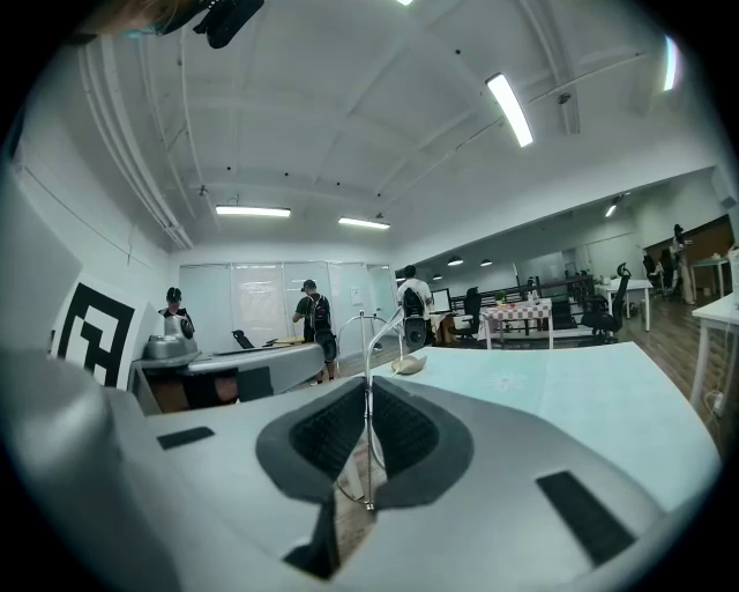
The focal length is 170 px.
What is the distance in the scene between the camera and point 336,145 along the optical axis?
227.4cm

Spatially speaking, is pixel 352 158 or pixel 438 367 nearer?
pixel 438 367

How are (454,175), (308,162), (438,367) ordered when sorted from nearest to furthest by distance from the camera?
(438,367) < (308,162) < (454,175)

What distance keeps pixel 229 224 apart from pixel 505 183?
5.62m

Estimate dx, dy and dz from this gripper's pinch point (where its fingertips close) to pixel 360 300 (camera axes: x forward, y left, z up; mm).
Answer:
(4396, 197, -110)

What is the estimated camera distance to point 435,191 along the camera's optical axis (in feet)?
12.29

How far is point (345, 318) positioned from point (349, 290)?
0.70 m

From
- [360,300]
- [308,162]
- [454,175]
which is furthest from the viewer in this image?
[360,300]

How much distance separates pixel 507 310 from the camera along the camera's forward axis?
2.00 metres

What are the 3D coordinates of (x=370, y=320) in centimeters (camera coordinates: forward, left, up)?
(453.2, -3.7, -71.3)

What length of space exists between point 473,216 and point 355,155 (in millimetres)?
2629

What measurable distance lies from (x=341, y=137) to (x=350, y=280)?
121.74 inches

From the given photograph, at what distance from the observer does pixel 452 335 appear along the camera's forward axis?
11.686ft

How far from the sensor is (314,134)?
1990 millimetres

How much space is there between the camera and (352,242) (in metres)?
4.61

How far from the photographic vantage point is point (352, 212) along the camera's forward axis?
4.14m

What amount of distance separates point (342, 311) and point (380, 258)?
6.536 ft

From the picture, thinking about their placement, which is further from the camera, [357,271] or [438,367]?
[357,271]

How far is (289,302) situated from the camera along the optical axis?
3.53 meters

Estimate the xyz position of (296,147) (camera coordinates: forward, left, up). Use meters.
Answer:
(2.142, 1.139, 2.301)

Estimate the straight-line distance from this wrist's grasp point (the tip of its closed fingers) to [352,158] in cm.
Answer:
352.2

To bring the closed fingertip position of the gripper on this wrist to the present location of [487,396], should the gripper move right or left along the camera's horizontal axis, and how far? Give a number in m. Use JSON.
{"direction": "right", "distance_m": 0.389}

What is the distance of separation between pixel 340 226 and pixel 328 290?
1.80 metres

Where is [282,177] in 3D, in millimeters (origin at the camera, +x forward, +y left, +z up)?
(2675, 1596, 2151)

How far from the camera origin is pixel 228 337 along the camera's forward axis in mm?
2759

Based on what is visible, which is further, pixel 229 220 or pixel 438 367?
pixel 229 220

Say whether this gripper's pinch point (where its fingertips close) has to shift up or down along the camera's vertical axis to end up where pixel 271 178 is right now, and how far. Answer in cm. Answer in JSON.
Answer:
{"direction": "up", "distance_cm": 213.8}
